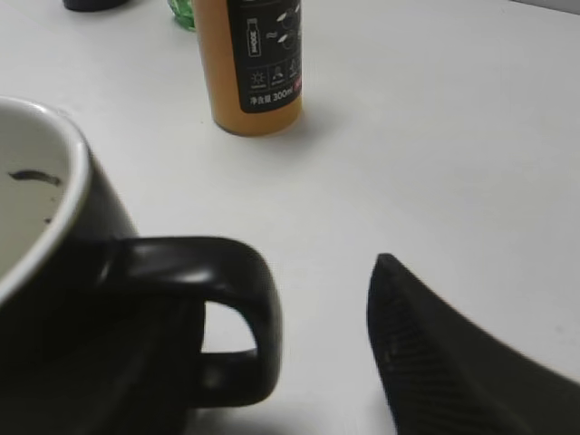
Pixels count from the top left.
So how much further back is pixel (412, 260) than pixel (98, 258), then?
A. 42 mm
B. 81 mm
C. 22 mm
B
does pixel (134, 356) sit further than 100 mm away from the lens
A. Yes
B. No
B
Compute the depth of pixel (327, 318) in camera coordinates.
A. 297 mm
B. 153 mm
B
